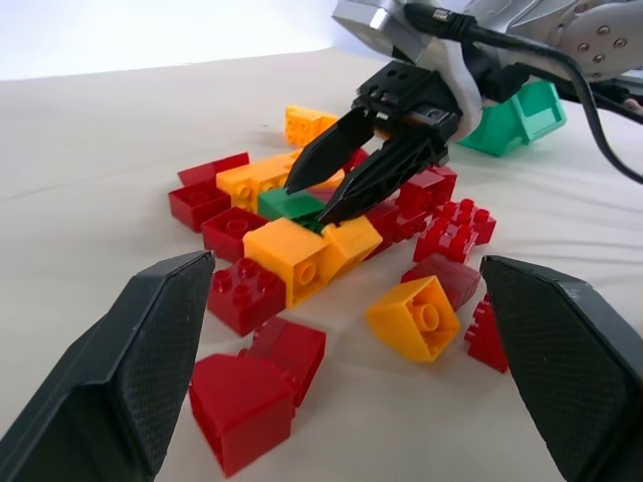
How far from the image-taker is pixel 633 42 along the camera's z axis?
0.674ft

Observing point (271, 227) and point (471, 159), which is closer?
point (271, 227)

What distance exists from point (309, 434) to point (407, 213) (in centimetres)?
16.2

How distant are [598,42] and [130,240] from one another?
11.68 inches

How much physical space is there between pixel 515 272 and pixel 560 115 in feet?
1.470

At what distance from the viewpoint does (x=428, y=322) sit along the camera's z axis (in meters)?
0.178

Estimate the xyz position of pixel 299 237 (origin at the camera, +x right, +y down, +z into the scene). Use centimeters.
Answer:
(-1.1, -0.3, 20.7)

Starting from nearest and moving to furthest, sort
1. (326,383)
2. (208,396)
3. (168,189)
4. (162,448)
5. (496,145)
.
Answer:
(162,448) → (208,396) → (326,383) → (168,189) → (496,145)

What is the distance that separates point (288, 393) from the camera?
130 millimetres

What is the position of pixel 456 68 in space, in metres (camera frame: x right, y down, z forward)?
(0.075, -0.096, 0.218)

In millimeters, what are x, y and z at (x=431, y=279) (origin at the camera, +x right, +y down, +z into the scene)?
(50, 17, 181)

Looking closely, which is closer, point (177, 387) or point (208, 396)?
point (177, 387)

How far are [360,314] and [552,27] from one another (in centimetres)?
19.2

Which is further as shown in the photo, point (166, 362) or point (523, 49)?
point (523, 49)

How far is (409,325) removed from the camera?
17.3 cm

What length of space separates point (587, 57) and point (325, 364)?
0.719ft

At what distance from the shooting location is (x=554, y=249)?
286 millimetres

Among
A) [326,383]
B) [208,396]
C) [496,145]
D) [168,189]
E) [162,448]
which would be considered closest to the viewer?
[162,448]

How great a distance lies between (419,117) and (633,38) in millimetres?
115

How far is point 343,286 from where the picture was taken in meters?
0.234

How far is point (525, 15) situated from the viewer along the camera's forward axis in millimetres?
216

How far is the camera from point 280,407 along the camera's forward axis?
0.131 metres

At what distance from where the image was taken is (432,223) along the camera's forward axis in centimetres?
25.6
